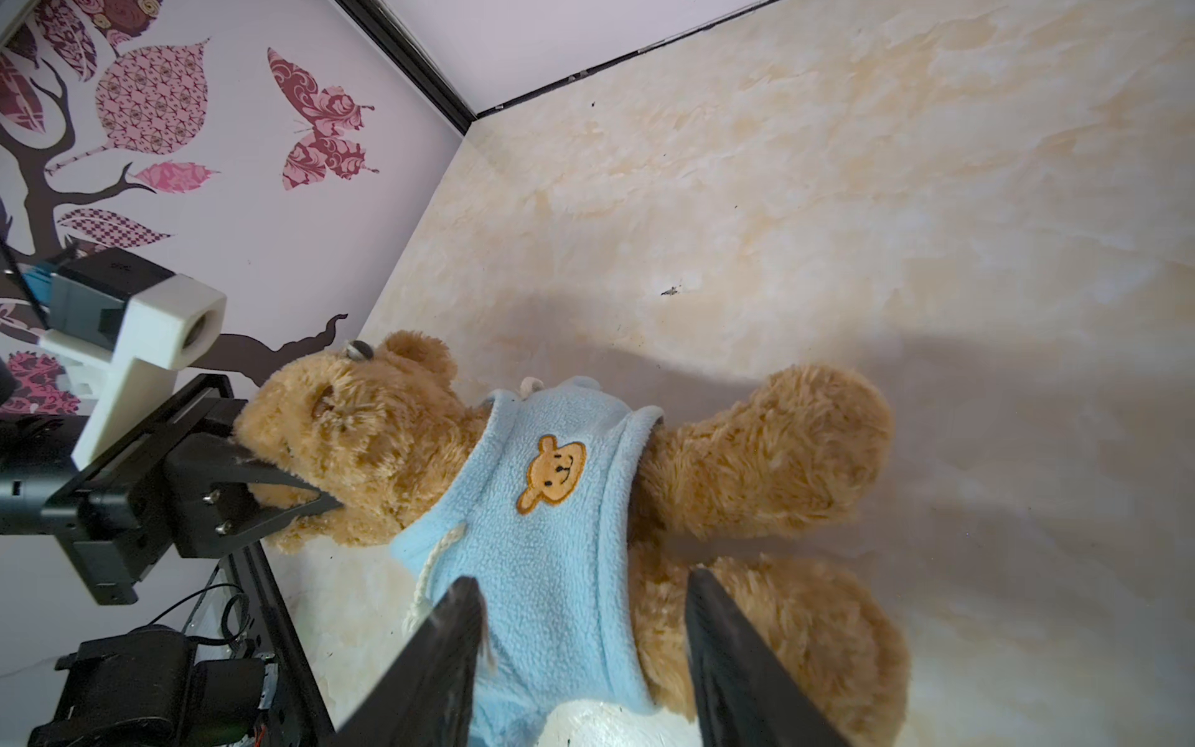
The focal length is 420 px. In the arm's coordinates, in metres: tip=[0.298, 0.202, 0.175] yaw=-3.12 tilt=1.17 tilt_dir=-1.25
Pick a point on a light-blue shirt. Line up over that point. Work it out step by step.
Light-blue shirt: at (537, 496)
Going straight down, the gripper lands at: (769, 630)
Gap right in the image ≈ -0.059 m
Gap up in the image ≈ 0.045 m
Image right, in the arm's axes = (cos(yaw), sin(yaw)) = (cos(-3.12), sin(-3.12)) = (-1.000, -0.022)
Image up, in the arm's axes = (-sin(yaw), cos(yaw)) = (0.022, -1.000)
Move = gap right * image right + gap up * image up = -0.059 * (-1.000, -0.022) + 0.045 * (0.022, -1.000) = (0.060, -0.044) m
Goal = tip + move = (0.298, 0.202) + (0.060, -0.044) = (0.358, 0.158) m
Length of the move = sqrt(0.060^2 + (-0.044)^2) = 0.074 m
Lined up to begin with (within 0.02 m)? 0.074 >= 0.02, so no
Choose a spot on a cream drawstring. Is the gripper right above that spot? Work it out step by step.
Cream drawstring: at (445, 543)
Going straight down, the gripper lands at: (769, 630)
Gap right in the image ≈ -0.096 m
Gap up in the image ≈ 0.029 m
Image right, in the arm's axes = (cos(yaw), sin(yaw)) = (cos(-3.12), sin(-3.12)) = (-1.000, -0.022)
Image up, in the arm's axes = (-sin(yaw), cos(yaw)) = (0.022, -1.000)
Move = gap right * image right + gap up * image up = -0.096 * (-1.000, -0.022) + 0.029 * (0.022, -1.000) = (0.097, -0.027) m
Goal = tip + move = (0.298, 0.202) + (0.097, -0.027) = (0.395, 0.175) m
Length of the move = sqrt(0.097^2 + (-0.027)^2) = 0.101 m
Lined up (within 0.02 m)? 0.101 >= 0.02, so no
